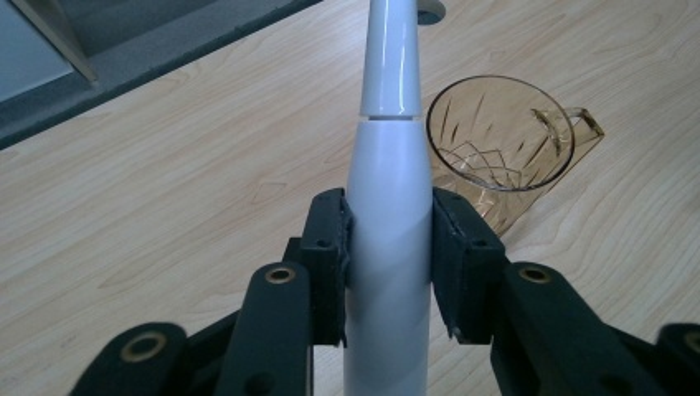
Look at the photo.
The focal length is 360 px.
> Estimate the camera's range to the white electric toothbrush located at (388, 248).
That's 0.091 meters.
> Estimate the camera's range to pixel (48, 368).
That's 0.239 meters.
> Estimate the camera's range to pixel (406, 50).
That's 0.089 meters.
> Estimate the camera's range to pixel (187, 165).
That's 0.310 meters.
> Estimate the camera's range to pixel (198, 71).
That's 0.364 meters.
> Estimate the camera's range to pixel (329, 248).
That's 0.075 meters.
